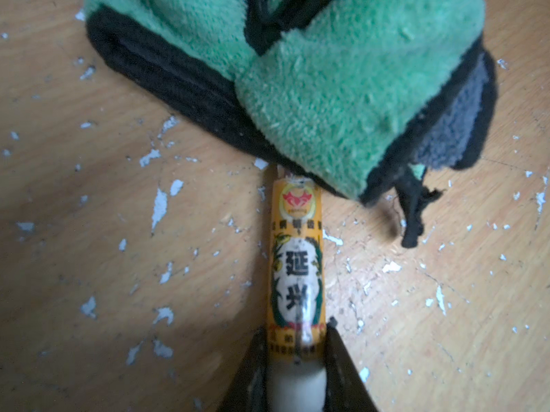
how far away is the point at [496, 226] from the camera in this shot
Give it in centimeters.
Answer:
about 12.7cm
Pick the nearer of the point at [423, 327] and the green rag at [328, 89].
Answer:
the green rag at [328, 89]
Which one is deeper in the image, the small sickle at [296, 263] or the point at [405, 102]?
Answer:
the small sickle at [296, 263]
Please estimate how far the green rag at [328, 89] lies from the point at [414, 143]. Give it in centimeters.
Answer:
about 2.9cm
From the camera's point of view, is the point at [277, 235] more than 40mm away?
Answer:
yes
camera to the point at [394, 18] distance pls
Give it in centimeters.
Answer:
about 6.0cm
